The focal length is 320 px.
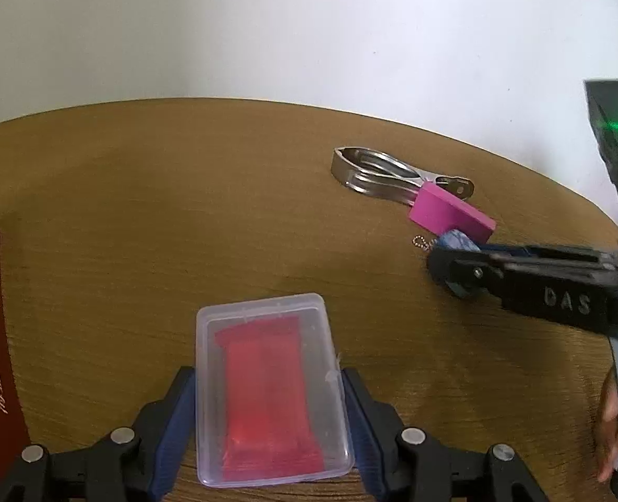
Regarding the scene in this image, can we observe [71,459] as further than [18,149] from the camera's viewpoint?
No

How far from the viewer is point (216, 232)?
0.611 feet

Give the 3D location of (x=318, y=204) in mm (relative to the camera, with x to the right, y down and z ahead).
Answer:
(7, -32, 224)

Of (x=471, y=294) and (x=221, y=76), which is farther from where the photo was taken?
(x=221, y=76)

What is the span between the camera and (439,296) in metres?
0.19

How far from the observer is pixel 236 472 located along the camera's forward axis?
0.268ft

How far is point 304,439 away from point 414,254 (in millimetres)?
154

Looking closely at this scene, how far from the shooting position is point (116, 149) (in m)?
0.25

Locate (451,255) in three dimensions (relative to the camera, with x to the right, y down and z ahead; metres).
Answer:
(0.085, 0.001, 0.179)

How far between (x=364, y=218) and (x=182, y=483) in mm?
194

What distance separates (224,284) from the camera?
16.1cm

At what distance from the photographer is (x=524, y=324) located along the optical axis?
0.626ft

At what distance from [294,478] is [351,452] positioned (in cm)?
2.0

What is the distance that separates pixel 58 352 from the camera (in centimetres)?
11.4

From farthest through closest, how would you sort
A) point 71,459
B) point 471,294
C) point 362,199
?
point 362,199 > point 471,294 > point 71,459

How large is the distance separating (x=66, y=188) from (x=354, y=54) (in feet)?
1.24

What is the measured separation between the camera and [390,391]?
0.462 ft

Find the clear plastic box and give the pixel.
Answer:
(270, 392)
